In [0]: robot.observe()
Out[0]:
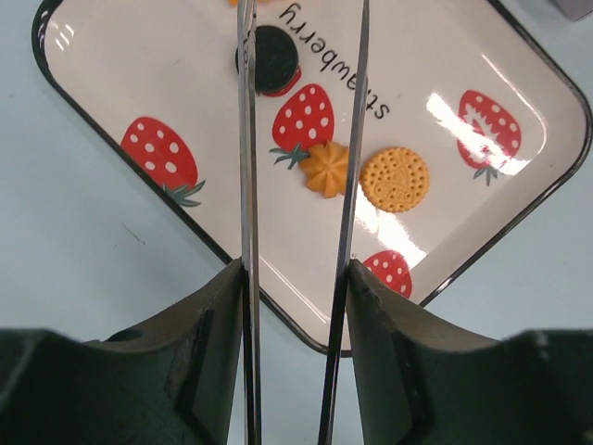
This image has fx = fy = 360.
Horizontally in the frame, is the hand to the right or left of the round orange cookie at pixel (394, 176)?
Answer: left
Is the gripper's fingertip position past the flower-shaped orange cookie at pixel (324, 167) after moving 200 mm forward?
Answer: yes
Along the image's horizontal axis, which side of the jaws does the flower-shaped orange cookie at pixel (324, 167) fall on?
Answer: right
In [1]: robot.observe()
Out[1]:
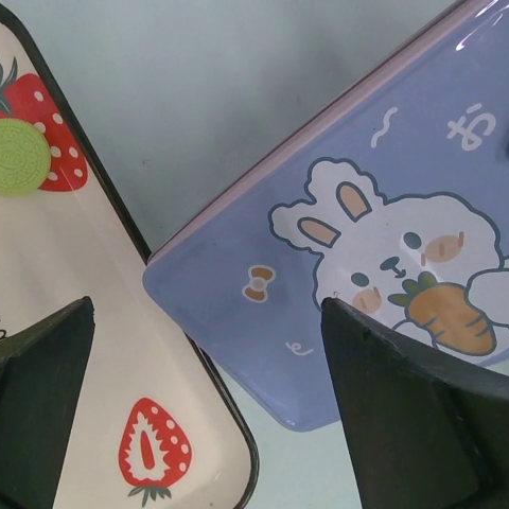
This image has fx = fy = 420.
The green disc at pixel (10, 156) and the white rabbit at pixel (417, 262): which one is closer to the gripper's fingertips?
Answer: the white rabbit
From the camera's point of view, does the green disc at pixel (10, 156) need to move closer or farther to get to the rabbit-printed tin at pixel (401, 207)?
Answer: closer
